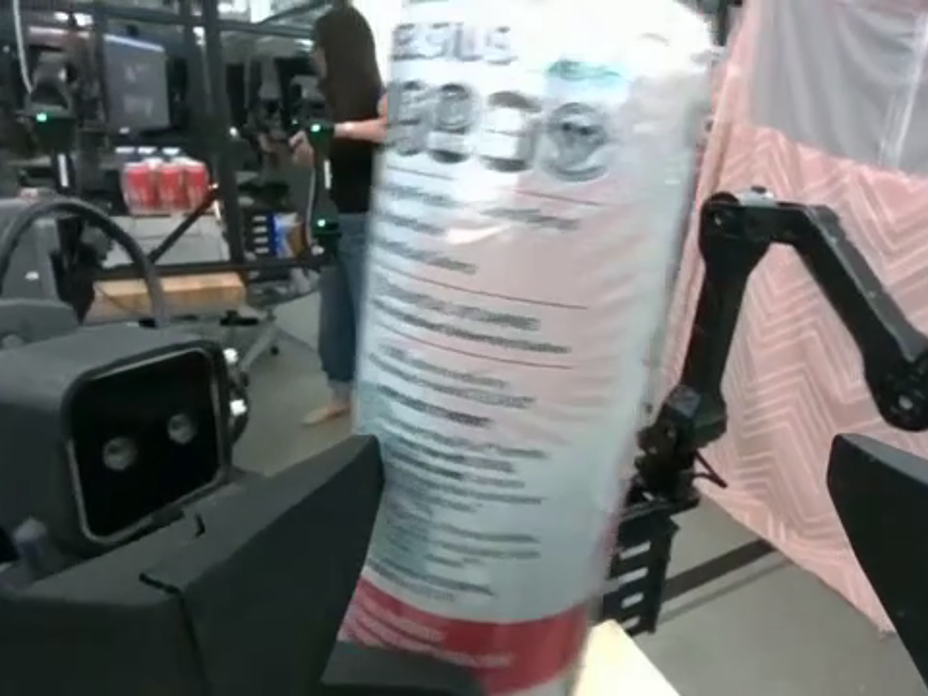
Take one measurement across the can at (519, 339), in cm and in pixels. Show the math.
True size ≈ 5.3 cm
Opposite edges: (363, 320), (650, 356)
Size in pixels = sqrt((650 - 363)^2 + (356 - 320)^2) = 289 px
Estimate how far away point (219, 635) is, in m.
0.064
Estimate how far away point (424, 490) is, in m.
0.110
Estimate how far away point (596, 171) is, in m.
0.098
